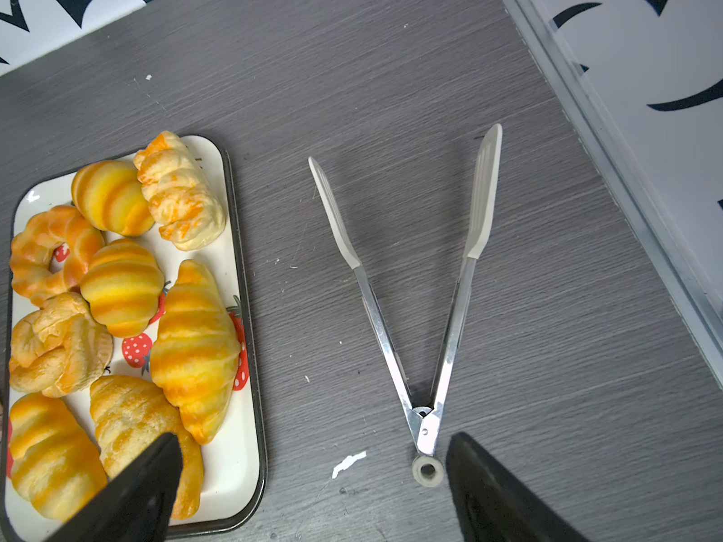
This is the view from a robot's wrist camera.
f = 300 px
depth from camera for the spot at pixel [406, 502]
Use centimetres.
~25.1 cm.
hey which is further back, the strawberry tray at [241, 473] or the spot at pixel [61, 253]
The spot at pixel [61, 253].
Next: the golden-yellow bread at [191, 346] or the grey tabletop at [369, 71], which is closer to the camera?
The golden-yellow bread.
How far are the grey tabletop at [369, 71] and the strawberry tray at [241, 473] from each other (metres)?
~0.388 m.
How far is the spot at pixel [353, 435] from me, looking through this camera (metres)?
~0.262 m.
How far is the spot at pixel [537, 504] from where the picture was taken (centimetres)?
~6.6 cm.
